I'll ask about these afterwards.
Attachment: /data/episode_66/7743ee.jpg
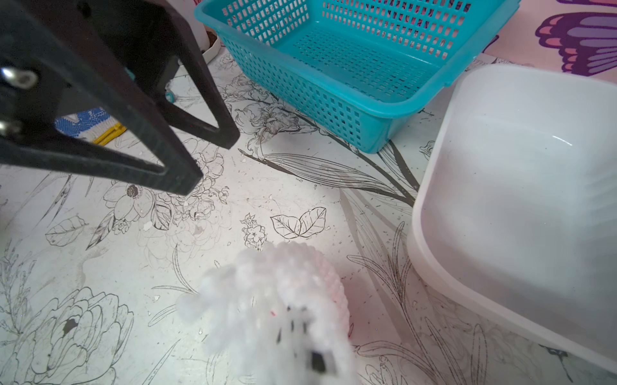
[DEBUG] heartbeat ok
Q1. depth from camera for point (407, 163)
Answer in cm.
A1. Around 27 centimeters

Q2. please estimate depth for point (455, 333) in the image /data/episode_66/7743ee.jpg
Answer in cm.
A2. Around 19 centimeters

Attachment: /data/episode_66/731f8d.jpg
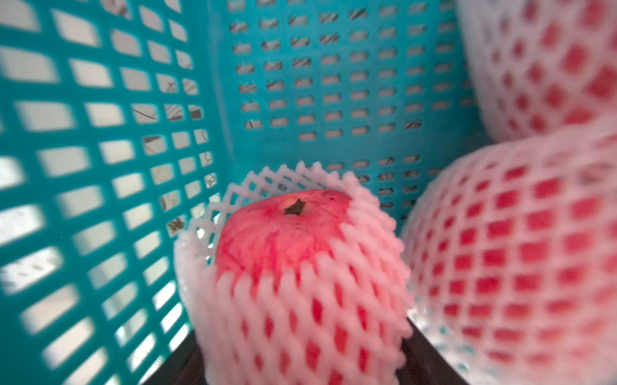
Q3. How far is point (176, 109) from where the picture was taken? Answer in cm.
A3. Around 9 centimeters

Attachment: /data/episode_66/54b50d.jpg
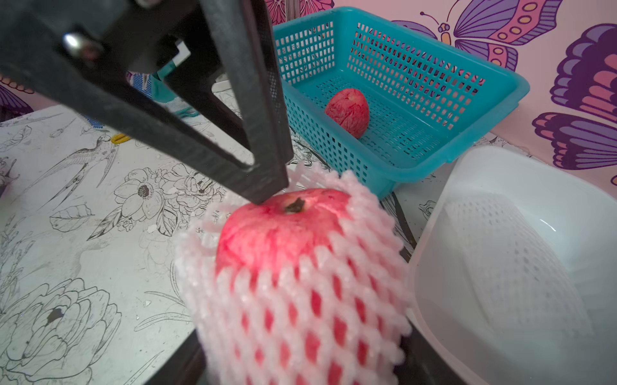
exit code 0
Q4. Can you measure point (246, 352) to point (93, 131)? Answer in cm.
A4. Around 52 centimeters

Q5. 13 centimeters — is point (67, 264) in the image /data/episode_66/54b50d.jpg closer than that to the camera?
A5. No

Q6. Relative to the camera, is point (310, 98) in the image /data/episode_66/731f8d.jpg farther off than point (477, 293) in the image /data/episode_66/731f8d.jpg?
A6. Yes

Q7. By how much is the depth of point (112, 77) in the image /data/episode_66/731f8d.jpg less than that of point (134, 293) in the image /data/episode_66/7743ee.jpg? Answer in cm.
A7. 17 centimeters

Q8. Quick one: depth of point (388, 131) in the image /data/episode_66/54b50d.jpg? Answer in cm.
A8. Around 38 centimeters

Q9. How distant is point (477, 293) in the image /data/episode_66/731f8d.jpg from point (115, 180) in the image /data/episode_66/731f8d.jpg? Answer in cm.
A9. Around 13 centimeters

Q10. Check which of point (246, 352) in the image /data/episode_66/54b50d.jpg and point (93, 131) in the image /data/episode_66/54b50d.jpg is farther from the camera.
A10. Point (93, 131) in the image /data/episode_66/54b50d.jpg

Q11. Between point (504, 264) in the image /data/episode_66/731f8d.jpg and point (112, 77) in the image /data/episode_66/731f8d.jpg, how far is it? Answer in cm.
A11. Around 14 centimeters

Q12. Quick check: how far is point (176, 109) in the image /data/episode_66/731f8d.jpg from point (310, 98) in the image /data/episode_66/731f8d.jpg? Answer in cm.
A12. Around 7 centimeters

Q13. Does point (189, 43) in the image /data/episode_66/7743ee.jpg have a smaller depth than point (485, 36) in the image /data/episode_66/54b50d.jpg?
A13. Yes

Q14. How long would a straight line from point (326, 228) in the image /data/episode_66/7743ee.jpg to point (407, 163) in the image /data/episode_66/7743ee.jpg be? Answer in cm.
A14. Around 13 centimeters

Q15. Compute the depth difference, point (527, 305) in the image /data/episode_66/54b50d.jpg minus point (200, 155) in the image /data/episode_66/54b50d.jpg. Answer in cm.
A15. Around 15 centimeters

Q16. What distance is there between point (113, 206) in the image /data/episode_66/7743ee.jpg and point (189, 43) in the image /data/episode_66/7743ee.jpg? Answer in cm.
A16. Around 27 centimeters

